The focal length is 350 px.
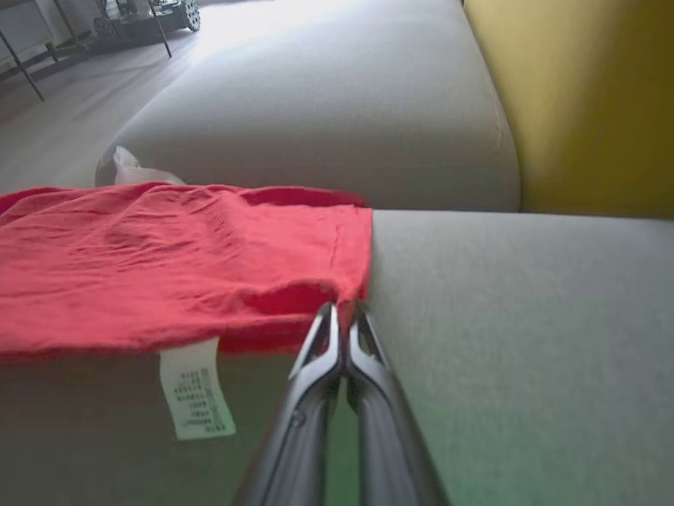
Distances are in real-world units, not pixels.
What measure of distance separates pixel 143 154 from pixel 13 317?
1.100ft

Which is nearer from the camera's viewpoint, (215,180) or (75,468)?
(75,468)

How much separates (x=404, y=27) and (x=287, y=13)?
36.4cm

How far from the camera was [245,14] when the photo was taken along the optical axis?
2.334 metres

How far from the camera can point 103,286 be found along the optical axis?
0.224m

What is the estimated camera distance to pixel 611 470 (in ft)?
0.475

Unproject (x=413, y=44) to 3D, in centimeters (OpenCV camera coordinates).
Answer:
(13.8, -37.3, 62.7)

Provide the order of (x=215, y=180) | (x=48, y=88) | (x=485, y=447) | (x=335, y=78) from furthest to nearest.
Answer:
(x=48, y=88)
(x=335, y=78)
(x=215, y=180)
(x=485, y=447)

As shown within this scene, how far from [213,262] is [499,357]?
180mm

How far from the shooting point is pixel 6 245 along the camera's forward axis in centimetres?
26.4

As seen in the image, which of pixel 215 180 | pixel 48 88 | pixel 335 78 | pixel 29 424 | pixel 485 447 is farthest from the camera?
pixel 48 88

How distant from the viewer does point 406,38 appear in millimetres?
653

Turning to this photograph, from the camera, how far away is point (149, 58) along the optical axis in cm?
187.6

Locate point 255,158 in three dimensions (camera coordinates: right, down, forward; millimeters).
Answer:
(-102, -120, 449)

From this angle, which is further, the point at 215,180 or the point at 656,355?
the point at 215,180

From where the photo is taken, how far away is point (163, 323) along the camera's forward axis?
7.50 inches

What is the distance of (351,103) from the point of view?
48.1cm

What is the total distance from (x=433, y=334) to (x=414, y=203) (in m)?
0.243

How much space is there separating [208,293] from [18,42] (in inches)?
98.79

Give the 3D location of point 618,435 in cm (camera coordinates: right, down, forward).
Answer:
(12.7, 8.2, 15.4)

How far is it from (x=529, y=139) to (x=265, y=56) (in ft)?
1.639

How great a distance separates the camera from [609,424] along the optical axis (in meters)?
0.158

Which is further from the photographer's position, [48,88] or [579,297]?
[48,88]
